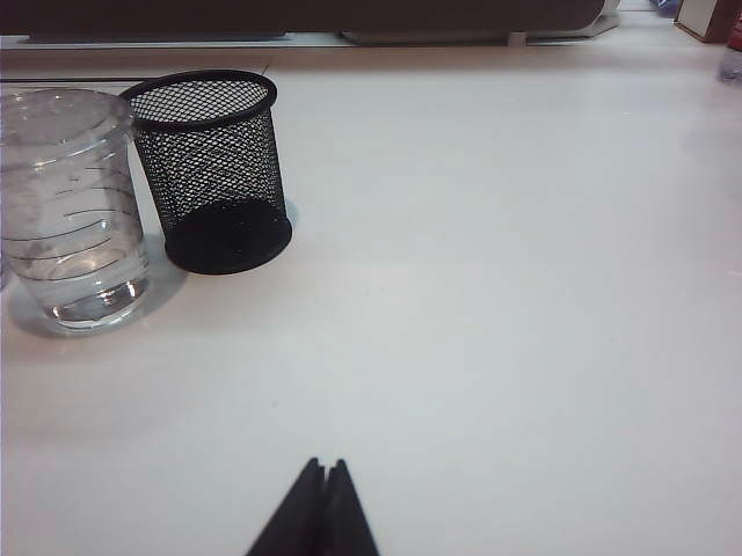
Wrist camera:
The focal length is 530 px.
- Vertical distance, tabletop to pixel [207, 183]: 6cm
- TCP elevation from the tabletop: 12cm
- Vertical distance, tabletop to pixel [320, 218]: 0cm
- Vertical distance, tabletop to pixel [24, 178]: 10cm
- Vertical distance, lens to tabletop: 20cm
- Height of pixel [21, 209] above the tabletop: 8cm
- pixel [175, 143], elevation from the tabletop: 9cm
